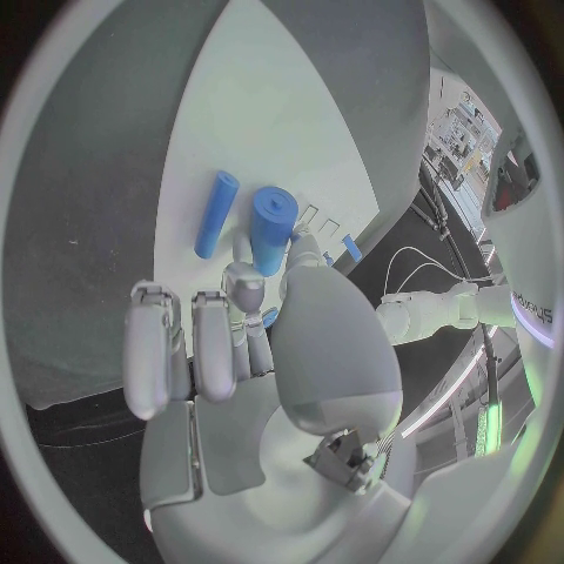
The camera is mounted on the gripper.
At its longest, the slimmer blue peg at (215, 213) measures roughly 5 centimeters.
